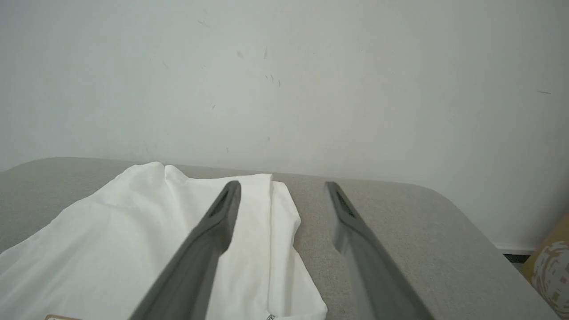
Find the distance between the garment @ (111, 249) and the spot at (291, 59). A rough figure will do.
=> 492 millimeters
In this picture, how far from the camera is the garment @ (111, 249)? A rough figure will do.
=> 284 millimeters
What depth does the camera see the spot at (270, 251) at? A rough figure will do.
=> 293 millimeters
